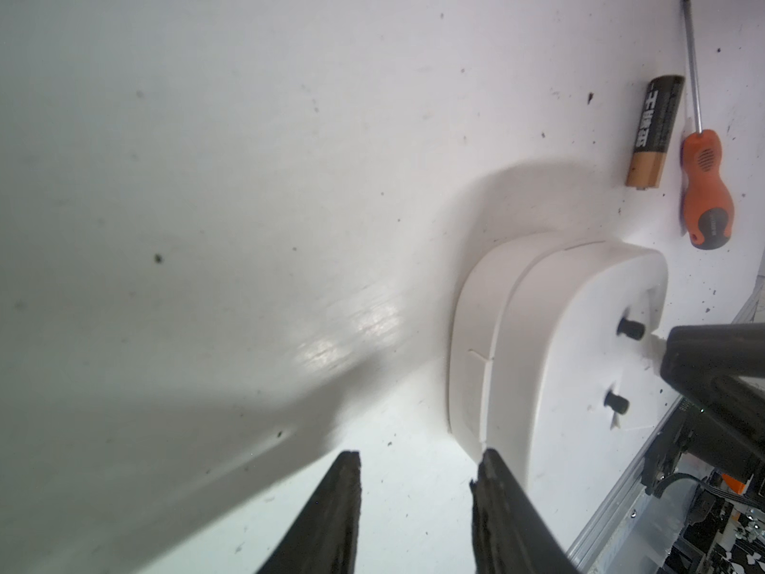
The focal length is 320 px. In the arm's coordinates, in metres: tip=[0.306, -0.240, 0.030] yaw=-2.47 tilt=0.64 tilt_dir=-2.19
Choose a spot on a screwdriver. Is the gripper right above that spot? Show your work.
Screwdriver: pixel (708, 210)
Spot straight below the gripper: (386, 422)
Gap right in the image ≈ 0.237 m
Gap up in the image ≈ 0.057 m
Image right, in the arm's axes = (cos(yaw), sin(yaw)) = (cos(-2.47), sin(-2.47)) = (-0.783, -0.622)
Image up, in the arm's axes = (-sin(yaw), cos(yaw)) = (0.622, -0.783)
Move = gap right · image right + gap up · image up = 0.237 · (-0.783, -0.622) + 0.057 · (0.622, -0.783) = (-0.150, -0.192) m
New position = tip + move = (0.306, -0.240) + (-0.150, -0.192) = (0.156, -0.432) m
Distance to move = √((-0.150)² + (-0.192)²) = 0.244 m
Lined up (within 0.02 m)? 0.244 ≥ 0.02, so no
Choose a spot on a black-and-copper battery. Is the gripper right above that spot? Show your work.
Black-and-copper battery: pixel (663, 90)
Spot straight below the gripper: (386, 422)
Gap right in the image ≈ 0.149 m
Gap up in the image ≈ 0.113 m
Image right, in the arm's axes = (cos(yaw), sin(yaw)) = (cos(-2.47), sin(-2.47)) = (-0.783, -0.622)
Image up, in the arm's axes = (-sin(yaw), cos(yaw)) = (0.622, -0.783)
Move = gap right · image right + gap up · image up = 0.149 · (-0.783, -0.622) + 0.113 · (0.622, -0.783) = (-0.046, -0.181) m
New position = tip + move = (0.306, -0.240) + (-0.046, -0.181) = (0.260, -0.421) m
Distance to move = √((-0.046)² + (-0.181)²) = 0.187 m
Lined up (within 0.02 m)? 0.187 ≥ 0.02, so no
